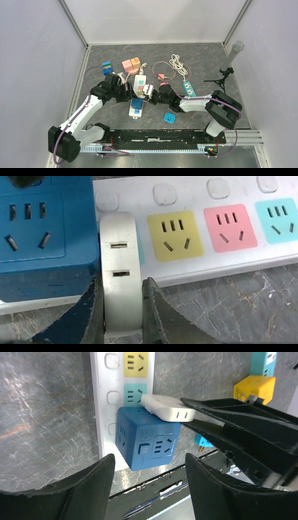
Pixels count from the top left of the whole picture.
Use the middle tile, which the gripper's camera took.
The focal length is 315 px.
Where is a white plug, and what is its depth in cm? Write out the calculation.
Location: (121, 255)
Endpoints: (117, 213), (125, 335)
Size in pixels = √((125 − 117)² + (335 − 213)²) = 122 px
Physical size ≈ 5.4 cm
Distance from the camera = focal length × physical size / size in pixels = 315 × 5.4 / 122 = 13.9 cm
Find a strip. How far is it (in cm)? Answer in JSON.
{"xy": [229, 196], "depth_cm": 23.0}
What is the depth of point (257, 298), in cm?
24.2
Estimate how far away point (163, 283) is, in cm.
21.2
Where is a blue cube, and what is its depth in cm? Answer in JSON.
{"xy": [25, 229], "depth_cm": 13.5}
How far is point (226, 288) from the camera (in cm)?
24.1
